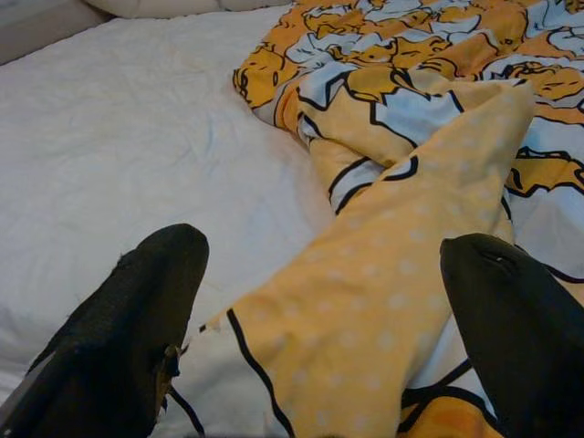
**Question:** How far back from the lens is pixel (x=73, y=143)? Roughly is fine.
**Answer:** 607mm.

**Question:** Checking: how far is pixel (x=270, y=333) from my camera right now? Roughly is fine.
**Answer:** 285mm.

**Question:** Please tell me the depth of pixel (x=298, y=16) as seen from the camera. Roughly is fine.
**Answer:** 989mm.

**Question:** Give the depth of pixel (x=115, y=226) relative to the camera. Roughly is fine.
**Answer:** 433mm.

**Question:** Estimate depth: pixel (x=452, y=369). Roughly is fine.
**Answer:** 239mm.

